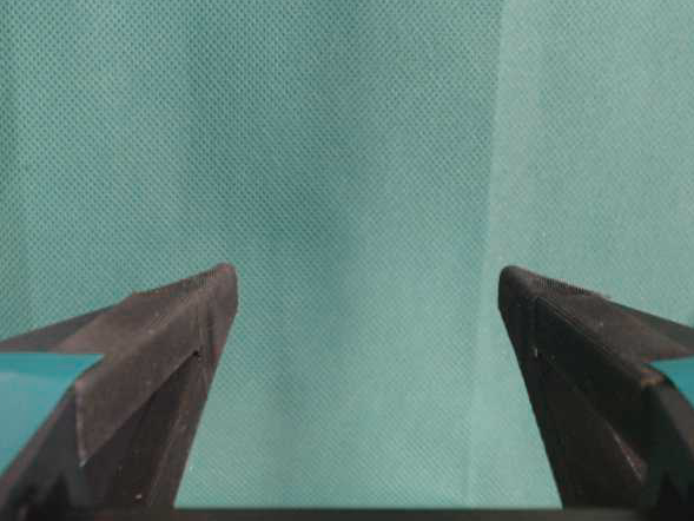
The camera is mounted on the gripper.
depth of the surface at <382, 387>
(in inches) approximately 8.5 in
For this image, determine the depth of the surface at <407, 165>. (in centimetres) approximately 20.3 cm
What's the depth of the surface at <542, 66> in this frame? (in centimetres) approximately 20.1 cm
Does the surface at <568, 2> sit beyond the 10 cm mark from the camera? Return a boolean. true
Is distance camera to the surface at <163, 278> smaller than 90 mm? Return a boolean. false
